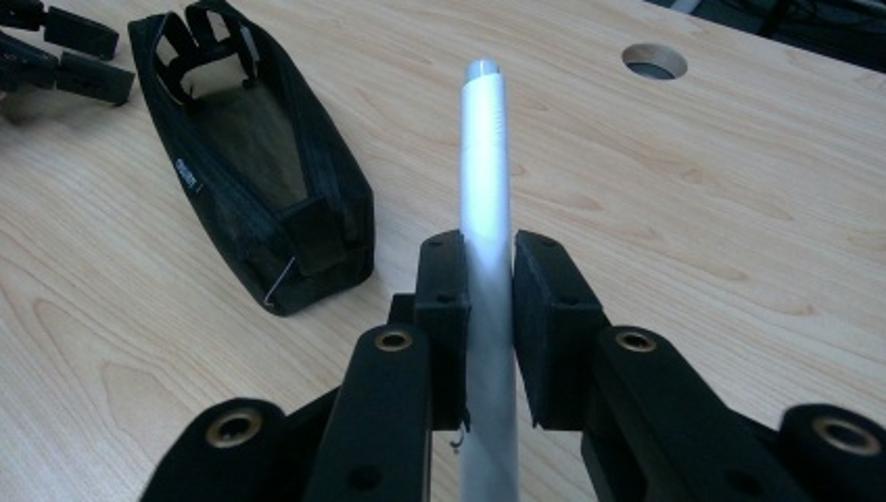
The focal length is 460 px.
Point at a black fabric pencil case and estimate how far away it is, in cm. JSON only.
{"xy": [274, 185], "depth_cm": 27.3}
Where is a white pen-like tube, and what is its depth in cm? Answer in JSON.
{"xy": [490, 480], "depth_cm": 9.2}
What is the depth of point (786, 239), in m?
0.254
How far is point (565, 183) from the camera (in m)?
0.278
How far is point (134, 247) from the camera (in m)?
0.248
